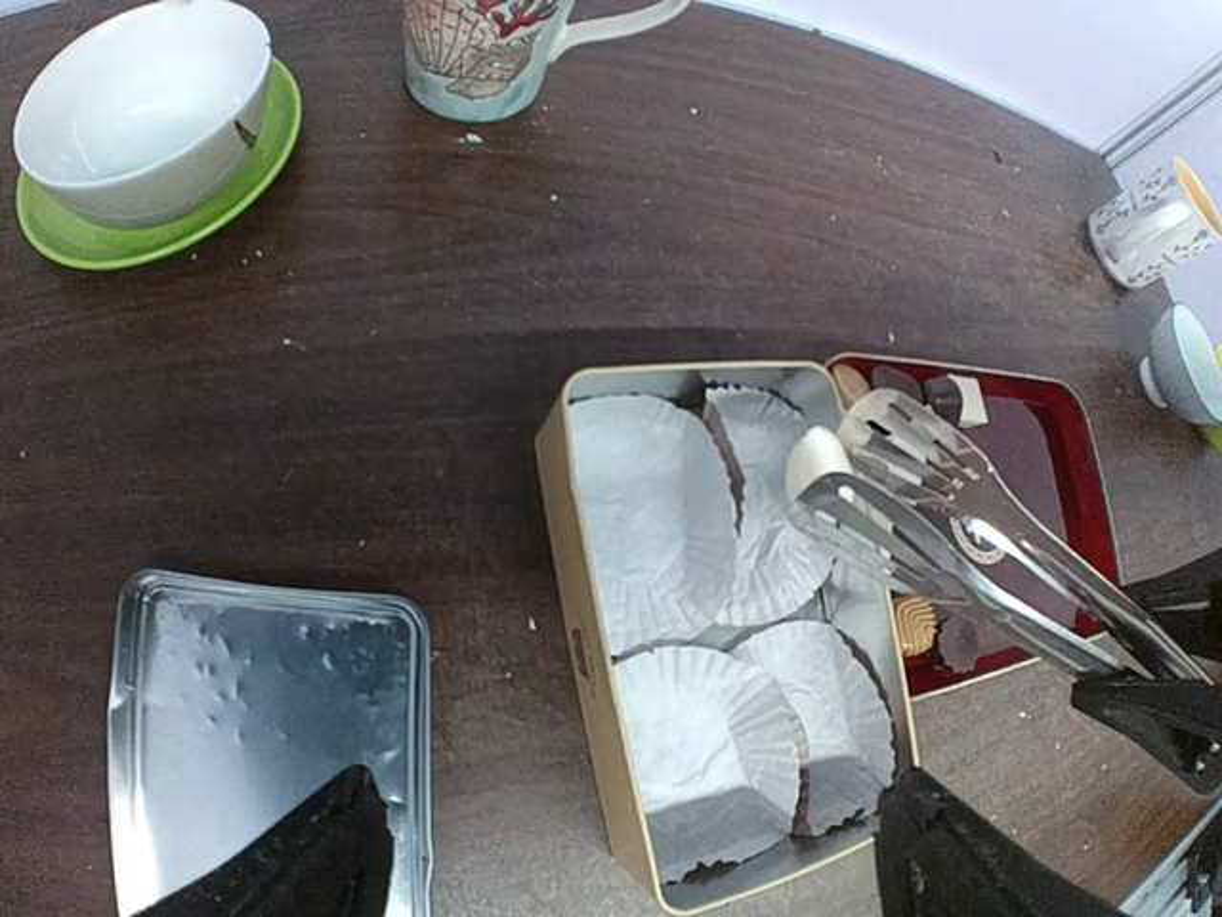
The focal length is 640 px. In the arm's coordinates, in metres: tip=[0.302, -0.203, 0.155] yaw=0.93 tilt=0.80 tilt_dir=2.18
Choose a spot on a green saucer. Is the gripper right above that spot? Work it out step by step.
Green saucer: at (100, 253)
Going straight down, the gripper lands at: (514, 740)
Error right in the picture ≈ -0.203 m
Error up in the picture ≈ 0.175 m
Picture right, in the arm's axes = (cos(yaw), sin(yaw)) = (cos(0.93), sin(0.93)) = (0.598, 0.802)
Picture up, in the arm's axes = (-sin(yaw), cos(yaw)) = (-0.802, 0.598)
Move = error right × picture right + error up × picture up = -0.203 × (0.598, 0.802) + 0.175 × (-0.802, 0.598) = (-0.262, -0.058) m
Goal = tip + move = (0.302, -0.203) + (-0.262, -0.058) = (0.040, -0.261) m
Distance to move = √((-0.262)² + (-0.058)²) = 0.268 m
Lined up (within 0.02 m)? 0.268 ≥ 0.02, so no
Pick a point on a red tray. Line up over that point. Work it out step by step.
Red tray: at (1051, 400)
Going straight down, the gripper lands at: (514, 740)
Error right in the picture ≈ 0.337 m
Error up in the picture ≈ 0.189 m
Picture right, in the arm's axes = (cos(yaw), sin(yaw)) = (cos(0.93), sin(0.93)) = (0.598, 0.802)
Picture up, in the arm's axes = (-sin(yaw), cos(yaw)) = (-0.802, 0.598)
Move = error right × picture right + error up × picture up = 0.337 × (0.598, 0.802) + 0.189 × (-0.802, 0.598) = (0.050, 0.383) m
Goal = tip + move = (0.302, -0.203) + (0.050, 0.383) = (0.352, 0.180) m
Distance to move = √(0.050² + 0.383²) = 0.386 m
Lined up to begin with (within 0.02 m)? 0.386 ≥ 0.02, so no
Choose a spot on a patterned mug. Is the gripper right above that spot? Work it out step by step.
Patterned mug: at (478, 56)
Going straight down, the gripper lands at: (514, 740)
Error right in the picture ≈ -0.048 m
Error up in the picture ≈ 0.282 m
Picture right, in the arm's axes = (cos(yaw), sin(yaw)) = (cos(0.93), sin(0.93)) = (0.598, 0.802)
Picture up, in the arm's axes = (-sin(yaw), cos(yaw)) = (-0.802, 0.598)
Move = error right × picture right + error up × picture up = -0.048 × (0.598, 0.802) + 0.282 × (-0.802, 0.598) = (-0.255, 0.130) m
Goal = tip + move = (0.302, -0.203) + (-0.255, 0.130) = (0.047, -0.073) m
Distance to move = √((-0.255)² + 0.130²) = 0.286 m
Lined up (within 0.02 m)? 0.286 ≥ 0.02, so no
